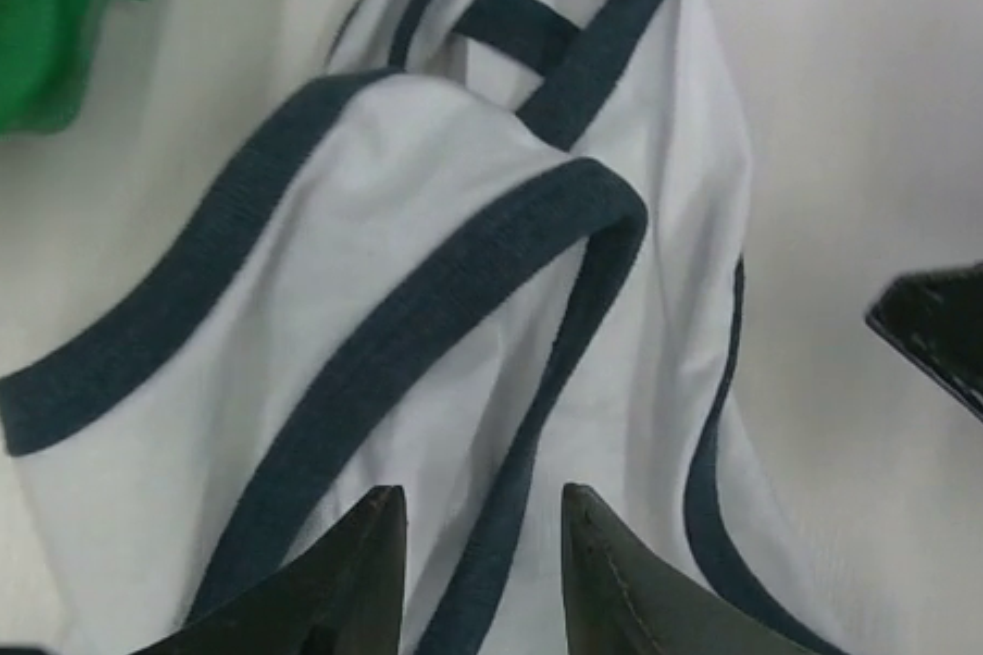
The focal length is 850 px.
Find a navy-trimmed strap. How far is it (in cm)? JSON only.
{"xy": [75, 386], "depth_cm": 16.2}
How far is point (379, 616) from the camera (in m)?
0.106
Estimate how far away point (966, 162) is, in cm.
25.6
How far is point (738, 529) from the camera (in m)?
0.216
